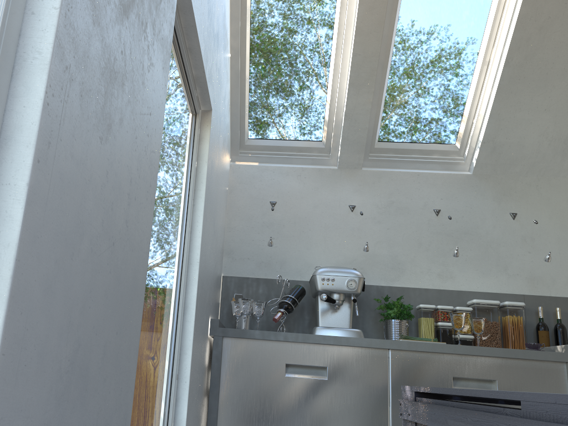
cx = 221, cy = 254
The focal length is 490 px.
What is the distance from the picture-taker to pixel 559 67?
314 centimetres

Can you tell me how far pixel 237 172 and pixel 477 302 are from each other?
1.90 m

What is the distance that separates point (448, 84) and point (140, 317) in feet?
10.2

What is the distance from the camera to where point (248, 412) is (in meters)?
2.77

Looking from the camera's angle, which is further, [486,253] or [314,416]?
[486,253]

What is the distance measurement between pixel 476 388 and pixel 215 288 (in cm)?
161

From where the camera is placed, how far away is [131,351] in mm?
1222

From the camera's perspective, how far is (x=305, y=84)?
11.6 ft

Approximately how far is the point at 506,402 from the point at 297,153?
8.96 ft

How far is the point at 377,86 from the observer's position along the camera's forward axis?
11.1ft

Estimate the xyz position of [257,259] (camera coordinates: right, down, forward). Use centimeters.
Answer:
(24, 4, 354)

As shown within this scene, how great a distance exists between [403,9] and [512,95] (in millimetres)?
930

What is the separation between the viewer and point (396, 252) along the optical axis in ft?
11.4

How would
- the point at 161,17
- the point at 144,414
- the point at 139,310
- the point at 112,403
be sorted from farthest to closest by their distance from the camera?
the point at 144,414, the point at 161,17, the point at 139,310, the point at 112,403

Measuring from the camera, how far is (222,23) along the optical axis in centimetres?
284

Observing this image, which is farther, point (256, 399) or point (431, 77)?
point (431, 77)

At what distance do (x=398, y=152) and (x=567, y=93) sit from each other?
1.10m

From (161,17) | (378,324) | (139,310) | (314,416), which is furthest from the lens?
(378,324)

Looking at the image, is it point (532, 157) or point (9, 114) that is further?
point (532, 157)

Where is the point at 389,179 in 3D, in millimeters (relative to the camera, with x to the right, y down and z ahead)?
(1240, -554, 3614)

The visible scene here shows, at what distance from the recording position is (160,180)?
70.0 inches

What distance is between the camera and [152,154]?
135cm

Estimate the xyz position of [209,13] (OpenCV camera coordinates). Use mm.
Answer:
(-57, -1135, 2286)
